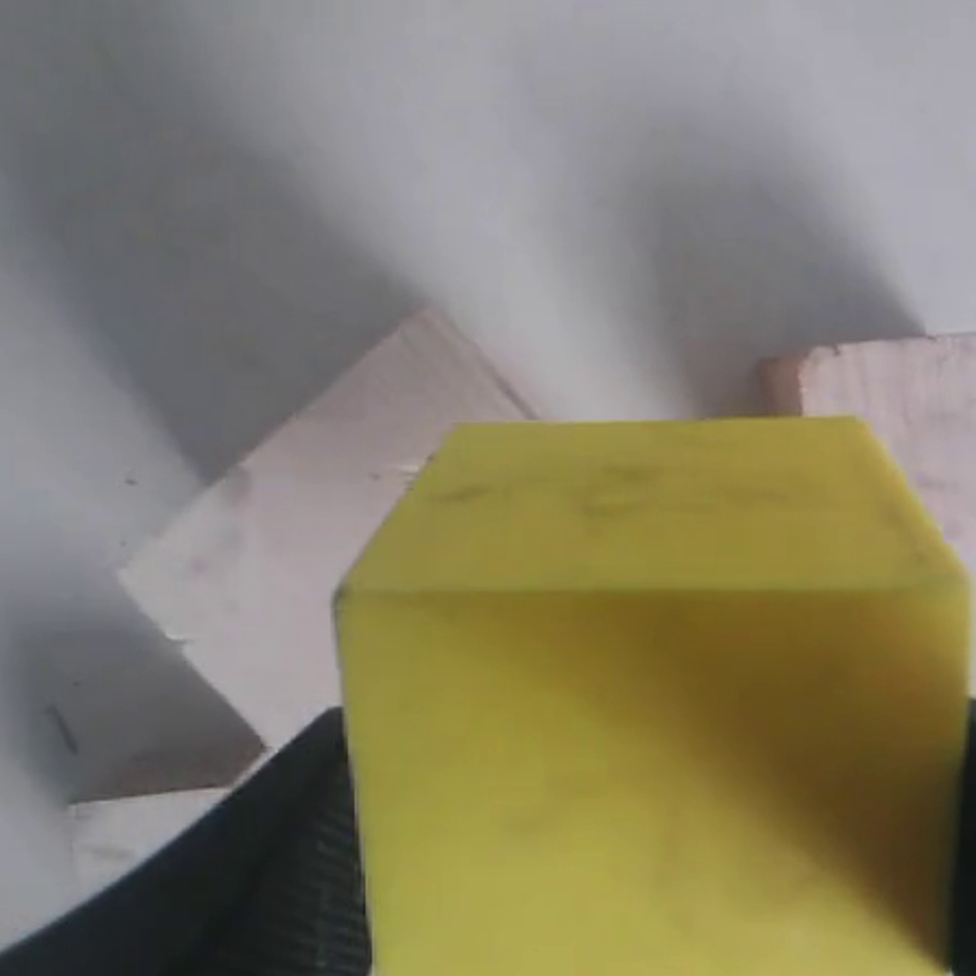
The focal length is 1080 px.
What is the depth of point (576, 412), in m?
0.290
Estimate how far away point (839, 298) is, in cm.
29.2
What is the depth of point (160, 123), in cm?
28.2
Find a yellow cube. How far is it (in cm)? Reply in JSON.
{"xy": [657, 657], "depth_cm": 9.0}
